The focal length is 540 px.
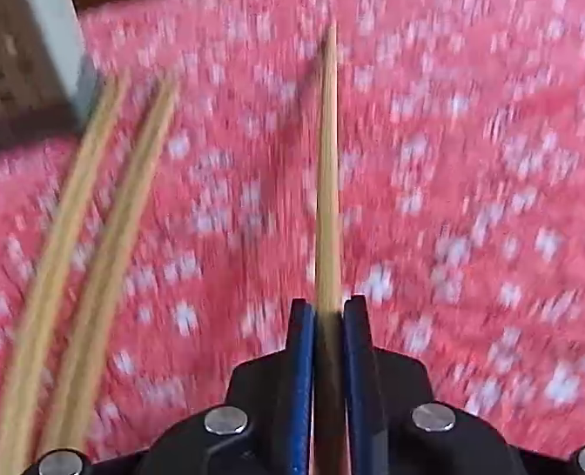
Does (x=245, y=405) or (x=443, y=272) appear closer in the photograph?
(x=245, y=405)

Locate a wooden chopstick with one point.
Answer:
(327, 171)

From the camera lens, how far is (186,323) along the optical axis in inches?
7.18

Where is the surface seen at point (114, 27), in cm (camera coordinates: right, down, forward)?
(-12.3, -13.9, 33.0)

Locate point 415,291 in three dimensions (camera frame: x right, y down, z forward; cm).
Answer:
(4.1, 1.9, 17.8)

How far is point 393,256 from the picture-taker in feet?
0.619

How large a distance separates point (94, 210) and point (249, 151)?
7.3 centimetres

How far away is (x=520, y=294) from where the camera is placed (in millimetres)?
170

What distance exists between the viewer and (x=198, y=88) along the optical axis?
0.888 ft

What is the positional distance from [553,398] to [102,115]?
0.790 ft

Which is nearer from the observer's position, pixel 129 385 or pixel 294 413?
pixel 294 413

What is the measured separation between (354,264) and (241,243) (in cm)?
4.4

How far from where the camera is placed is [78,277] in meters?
0.199

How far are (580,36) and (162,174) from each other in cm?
24.6

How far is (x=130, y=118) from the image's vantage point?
262 millimetres

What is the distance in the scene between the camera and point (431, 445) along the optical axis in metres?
0.074

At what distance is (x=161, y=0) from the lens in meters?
0.347

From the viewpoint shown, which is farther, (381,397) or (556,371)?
(556,371)
